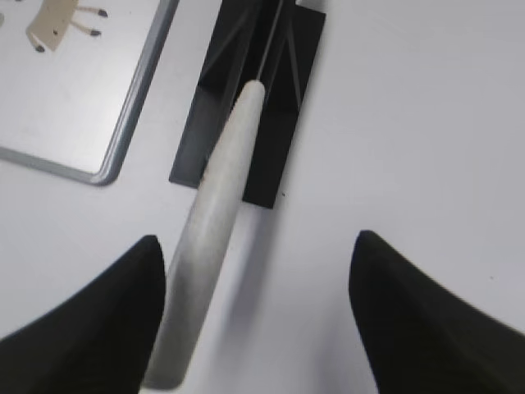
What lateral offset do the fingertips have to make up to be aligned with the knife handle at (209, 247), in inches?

0.7in to the left, roughly.

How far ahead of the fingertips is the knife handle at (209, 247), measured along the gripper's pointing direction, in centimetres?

Looks like 2.7cm.

